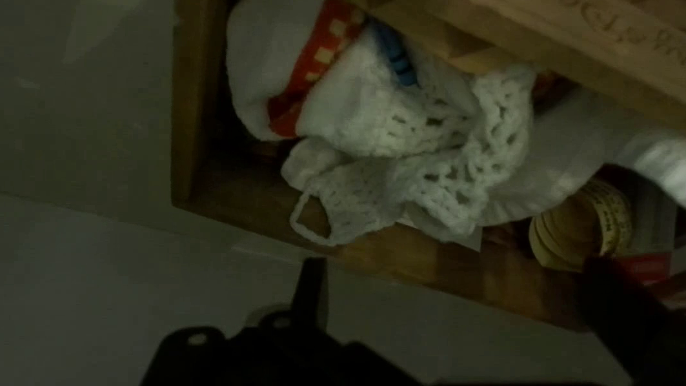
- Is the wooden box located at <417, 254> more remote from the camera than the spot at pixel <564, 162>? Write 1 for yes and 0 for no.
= 1
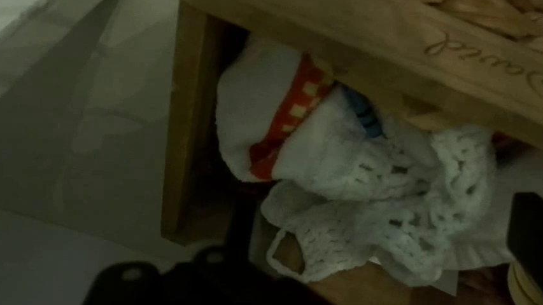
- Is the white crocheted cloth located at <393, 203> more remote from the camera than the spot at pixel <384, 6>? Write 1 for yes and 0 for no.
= 1
